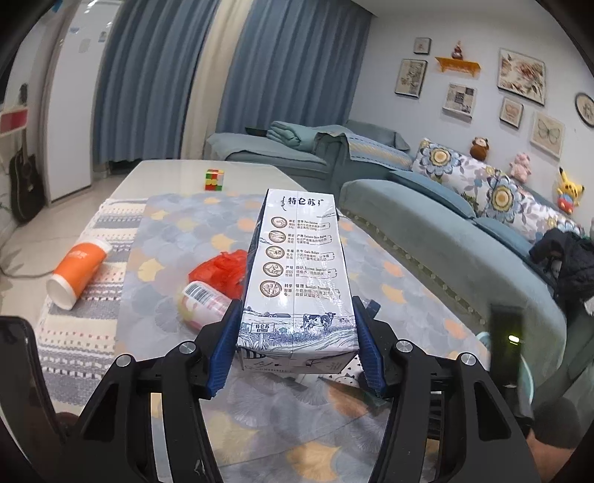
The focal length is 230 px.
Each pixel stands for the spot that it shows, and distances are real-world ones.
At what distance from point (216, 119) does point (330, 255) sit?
2208 millimetres

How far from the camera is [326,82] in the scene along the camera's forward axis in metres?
2.06

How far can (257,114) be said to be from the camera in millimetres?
1955

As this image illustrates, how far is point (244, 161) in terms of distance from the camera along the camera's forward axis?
1.16m

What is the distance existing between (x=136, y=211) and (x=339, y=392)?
0.53 meters

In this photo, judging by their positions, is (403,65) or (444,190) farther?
(403,65)

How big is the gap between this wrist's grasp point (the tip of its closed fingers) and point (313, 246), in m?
0.04

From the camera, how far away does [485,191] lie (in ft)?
3.45

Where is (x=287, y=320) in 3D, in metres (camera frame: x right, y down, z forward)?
(-0.005, 0.032, 0.095)

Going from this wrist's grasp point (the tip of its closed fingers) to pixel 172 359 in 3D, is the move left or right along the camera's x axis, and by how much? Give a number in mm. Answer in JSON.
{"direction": "left", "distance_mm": 43}

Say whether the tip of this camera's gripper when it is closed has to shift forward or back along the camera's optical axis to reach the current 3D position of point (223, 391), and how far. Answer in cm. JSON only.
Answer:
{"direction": "forward", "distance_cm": 4.9}

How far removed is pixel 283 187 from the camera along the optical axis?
813 millimetres

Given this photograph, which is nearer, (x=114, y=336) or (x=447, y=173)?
(x=114, y=336)

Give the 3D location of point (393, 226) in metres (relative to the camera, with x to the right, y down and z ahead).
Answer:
(0.476, -0.101, 1.070)

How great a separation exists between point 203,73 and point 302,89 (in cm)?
103.1

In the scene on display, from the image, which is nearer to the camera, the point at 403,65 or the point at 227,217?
the point at 227,217

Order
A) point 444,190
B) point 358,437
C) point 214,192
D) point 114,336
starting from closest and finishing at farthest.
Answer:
point 358,437 < point 114,336 < point 214,192 < point 444,190

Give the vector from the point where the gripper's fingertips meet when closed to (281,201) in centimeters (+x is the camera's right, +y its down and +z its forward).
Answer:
(-1.2, -6.6, 2.8)

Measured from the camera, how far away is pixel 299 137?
1488mm

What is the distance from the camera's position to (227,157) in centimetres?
111.0

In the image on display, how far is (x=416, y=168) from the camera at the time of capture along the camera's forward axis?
1.45m

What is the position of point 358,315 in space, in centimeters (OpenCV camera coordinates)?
(2.7, 3.1, 9.7)

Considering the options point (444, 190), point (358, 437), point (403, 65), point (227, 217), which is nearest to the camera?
point (358, 437)

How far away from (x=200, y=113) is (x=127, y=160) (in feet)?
2.65

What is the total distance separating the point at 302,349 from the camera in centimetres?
8.6

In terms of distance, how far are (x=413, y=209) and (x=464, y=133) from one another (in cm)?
111.6

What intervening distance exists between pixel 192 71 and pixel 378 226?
199.0 cm
